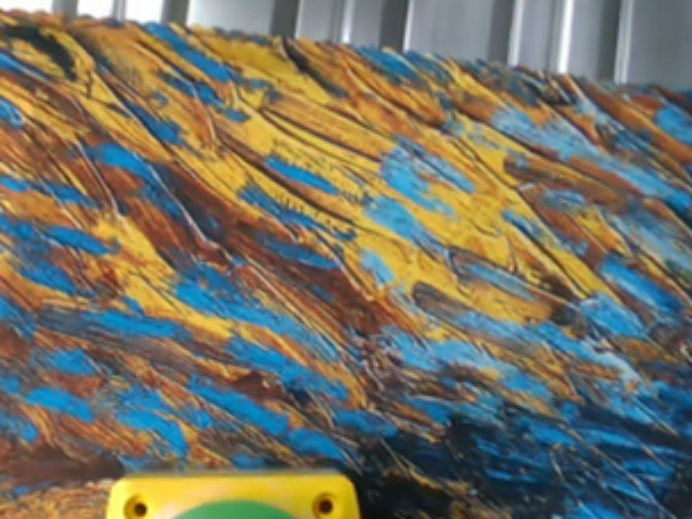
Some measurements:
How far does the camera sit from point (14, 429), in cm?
Estimated at 34cm.
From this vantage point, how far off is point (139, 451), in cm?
35cm from the camera.
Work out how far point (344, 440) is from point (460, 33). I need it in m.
I'd say 0.15m.
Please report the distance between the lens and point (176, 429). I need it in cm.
That's 35cm.
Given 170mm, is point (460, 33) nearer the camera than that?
No
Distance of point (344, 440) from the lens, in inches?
It's 14in away.
